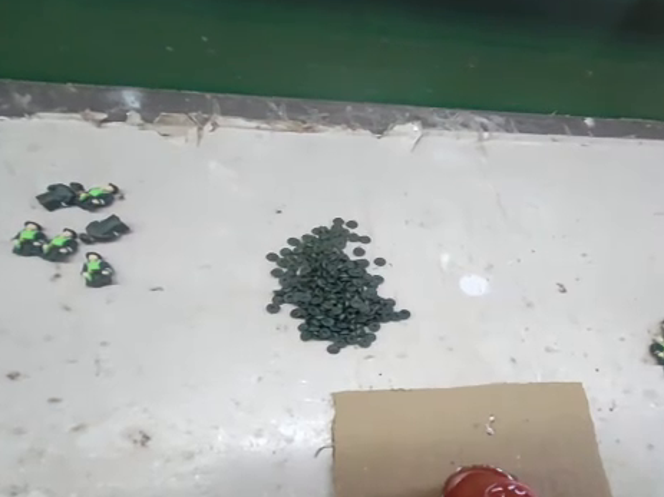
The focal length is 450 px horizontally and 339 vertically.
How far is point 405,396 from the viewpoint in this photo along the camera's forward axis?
0.210 metres

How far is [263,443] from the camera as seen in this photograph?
0.190 meters

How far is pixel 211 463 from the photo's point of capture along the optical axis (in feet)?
0.592

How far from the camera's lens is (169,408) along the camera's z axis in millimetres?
198

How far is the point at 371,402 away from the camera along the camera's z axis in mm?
207

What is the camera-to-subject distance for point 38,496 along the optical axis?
170 mm

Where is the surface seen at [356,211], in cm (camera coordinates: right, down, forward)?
(1.6, -2.7, 29.5)

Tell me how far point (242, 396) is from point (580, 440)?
7.01 inches

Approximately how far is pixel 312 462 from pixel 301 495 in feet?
0.065

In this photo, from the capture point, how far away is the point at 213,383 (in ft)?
0.684

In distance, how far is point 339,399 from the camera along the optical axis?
20.8 centimetres

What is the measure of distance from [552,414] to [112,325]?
0.765 ft

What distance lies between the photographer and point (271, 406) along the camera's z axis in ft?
0.664

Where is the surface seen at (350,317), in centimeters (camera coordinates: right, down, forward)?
(1.0, 4.8, 23.6)

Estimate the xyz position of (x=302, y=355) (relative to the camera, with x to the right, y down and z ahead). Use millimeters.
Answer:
(-16, 71, 225)
